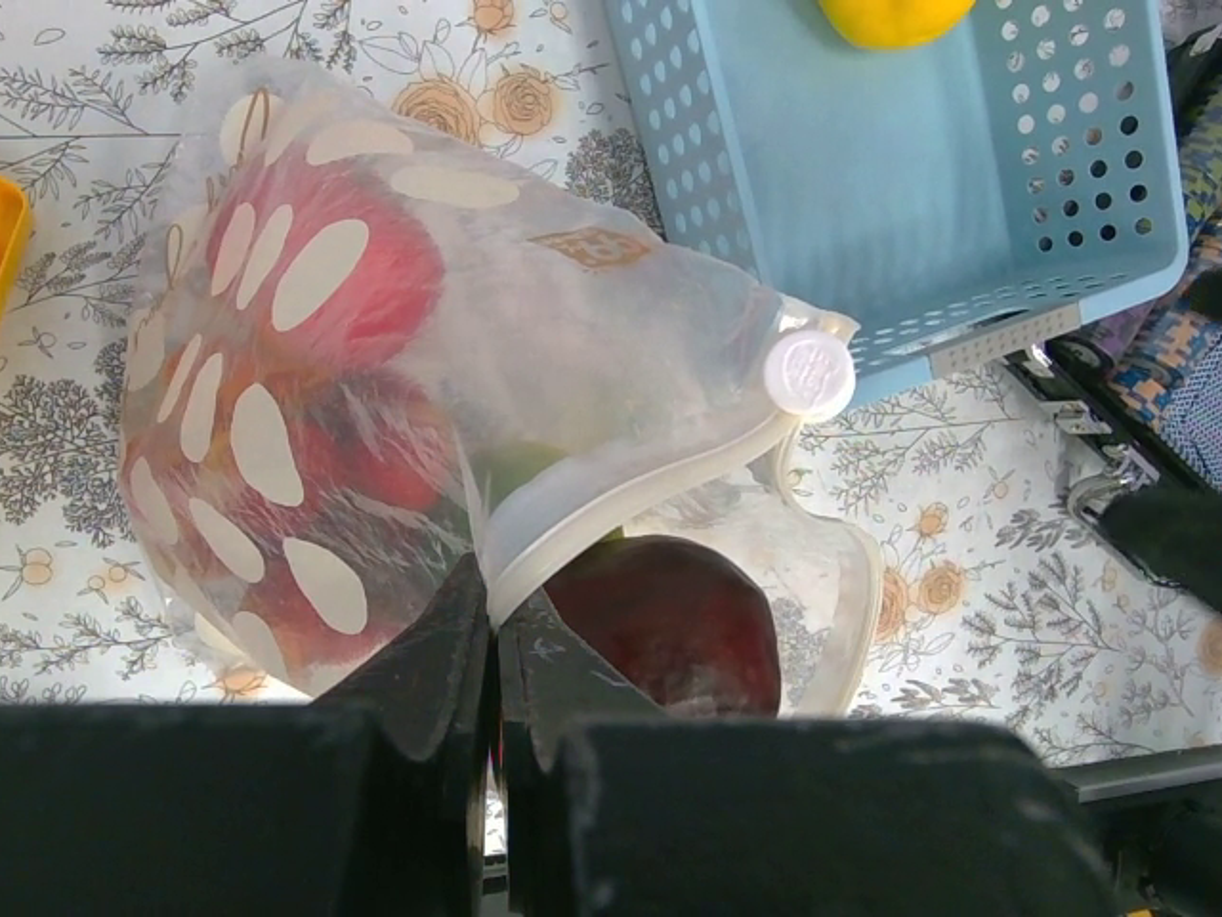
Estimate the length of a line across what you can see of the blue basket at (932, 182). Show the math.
Actual size ≈ 22.3 cm
Edge pixels: (659, 201), (1180, 201)
Apparent size = 1180 - 659 = 521 px
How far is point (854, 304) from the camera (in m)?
0.410
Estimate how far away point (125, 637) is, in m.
0.339
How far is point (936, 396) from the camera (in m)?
0.431
